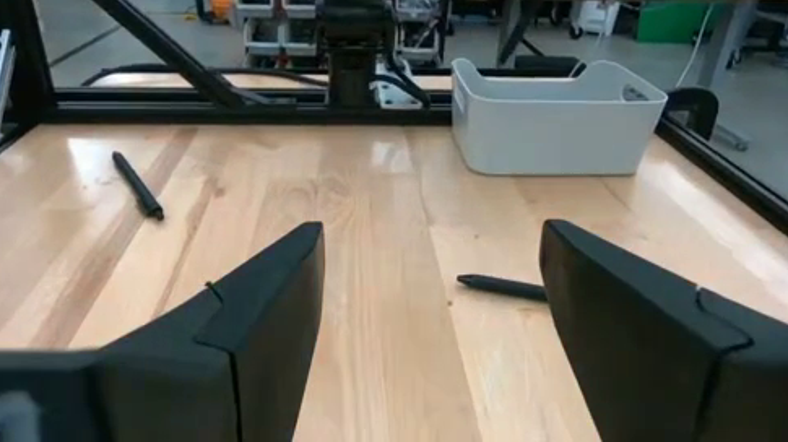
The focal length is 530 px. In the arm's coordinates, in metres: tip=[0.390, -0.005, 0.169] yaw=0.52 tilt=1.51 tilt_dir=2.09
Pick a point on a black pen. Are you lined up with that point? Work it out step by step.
Black pen: pixel (145, 199)
Spot straight below the gripper: below the picture
Gap right in the picture: about -0.208 m
Gap up in the picture: about 0.300 m
Picture right, in the arm's axes = (cos(yaw), sin(yaw)) = (cos(0.52), sin(0.52)) = (0.868, 0.497)
Picture up, in the arm's axes = (-sin(yaw), cos(yaw)) = (-0.497, 0.868)
Move = gap right * picture right + gap up * picture up = -0.208 * (0.868, 0.497) + 0.300 * (-0.497, 0.868) = (-0.330, 0.157) m
Goal = tip + move = (0.390, -0.005) + (-0.330, 0.157) = (0.060, 0.152) m
Distance to move = sqrt((-0.330)^2 + 0.157^2) = 0.365 m
Lined up (within 0.02 m)? 0.365 >= 0.02, so no
